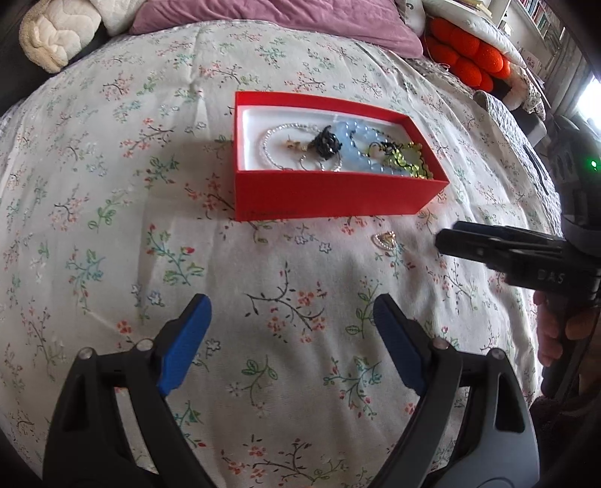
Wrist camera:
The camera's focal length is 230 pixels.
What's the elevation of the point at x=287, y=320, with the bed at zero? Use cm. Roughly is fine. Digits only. 0
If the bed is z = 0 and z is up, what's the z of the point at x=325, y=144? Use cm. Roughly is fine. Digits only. 4
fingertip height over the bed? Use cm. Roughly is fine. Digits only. 2
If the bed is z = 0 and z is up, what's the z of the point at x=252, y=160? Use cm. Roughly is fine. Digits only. 3
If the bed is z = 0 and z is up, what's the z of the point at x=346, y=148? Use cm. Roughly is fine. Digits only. 3
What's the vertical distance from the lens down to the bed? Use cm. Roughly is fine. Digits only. 15
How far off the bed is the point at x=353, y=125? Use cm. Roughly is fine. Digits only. 4
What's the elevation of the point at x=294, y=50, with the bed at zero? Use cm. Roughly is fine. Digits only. 3
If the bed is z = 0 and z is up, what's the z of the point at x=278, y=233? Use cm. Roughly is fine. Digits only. 0
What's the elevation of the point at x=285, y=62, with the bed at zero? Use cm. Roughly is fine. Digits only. 2
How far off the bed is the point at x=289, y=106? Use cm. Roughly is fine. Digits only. 4
